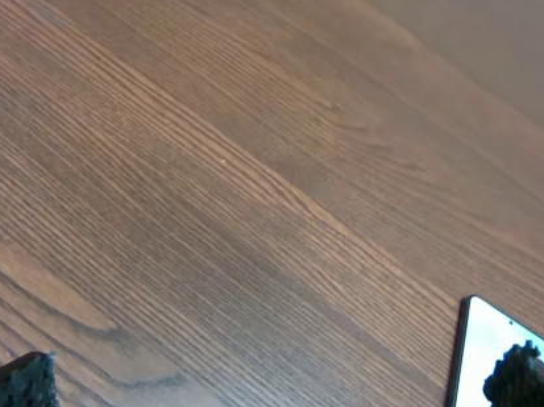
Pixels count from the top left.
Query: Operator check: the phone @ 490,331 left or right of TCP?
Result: From what I can see, right.
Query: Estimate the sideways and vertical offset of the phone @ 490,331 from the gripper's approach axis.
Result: You'd move 166 mm right and 131 mm down.
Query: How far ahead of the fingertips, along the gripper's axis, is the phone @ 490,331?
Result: 172 mm or so.
